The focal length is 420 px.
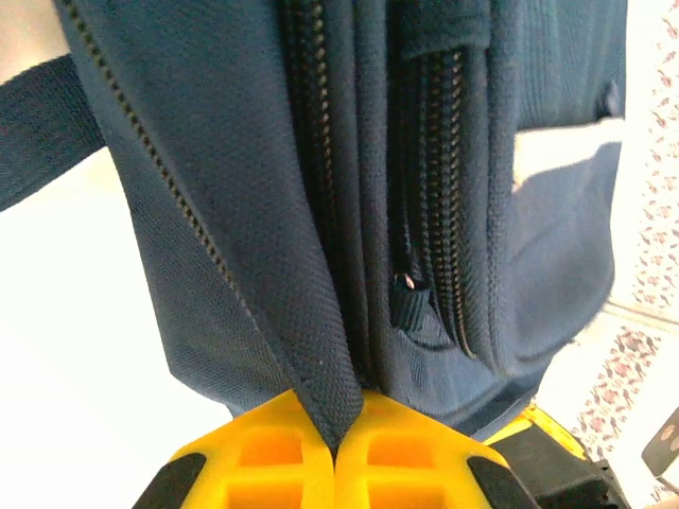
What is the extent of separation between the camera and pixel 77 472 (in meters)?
0.18

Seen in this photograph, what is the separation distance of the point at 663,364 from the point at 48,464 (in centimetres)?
95.2

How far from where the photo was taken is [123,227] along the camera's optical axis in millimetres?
169

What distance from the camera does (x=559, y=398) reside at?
80.3 cm

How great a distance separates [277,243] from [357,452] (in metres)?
0.04

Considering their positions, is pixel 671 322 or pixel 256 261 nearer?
pixel 256 261

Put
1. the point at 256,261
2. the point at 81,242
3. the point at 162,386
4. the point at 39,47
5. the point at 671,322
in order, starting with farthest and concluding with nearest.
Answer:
the point at 671,322
the point at 162,386
the point at 81,242
the point at 39,47
the point at 256,261

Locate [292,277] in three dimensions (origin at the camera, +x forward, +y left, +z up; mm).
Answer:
(67, 6, -3)

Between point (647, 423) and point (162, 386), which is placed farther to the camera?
point (647, 423)

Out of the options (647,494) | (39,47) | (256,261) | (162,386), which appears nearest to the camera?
(256,261)

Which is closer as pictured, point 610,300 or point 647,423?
point 647,423

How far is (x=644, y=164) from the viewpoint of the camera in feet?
1.93

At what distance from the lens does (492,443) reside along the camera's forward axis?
0.727ft

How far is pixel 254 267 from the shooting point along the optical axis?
0.217 ft

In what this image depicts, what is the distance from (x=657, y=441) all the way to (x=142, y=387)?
0.28m

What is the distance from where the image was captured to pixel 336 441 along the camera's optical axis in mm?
73

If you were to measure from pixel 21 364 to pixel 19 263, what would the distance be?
4.0cm

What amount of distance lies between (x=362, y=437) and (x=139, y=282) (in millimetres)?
140

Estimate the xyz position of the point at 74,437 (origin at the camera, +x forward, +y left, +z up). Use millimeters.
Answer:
(178, 111, -77)

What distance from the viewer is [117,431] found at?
19.1 centimetres

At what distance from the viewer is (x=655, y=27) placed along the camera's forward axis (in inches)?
18.10

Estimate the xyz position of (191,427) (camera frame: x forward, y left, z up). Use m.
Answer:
(0.219, 0.074, -0.090)
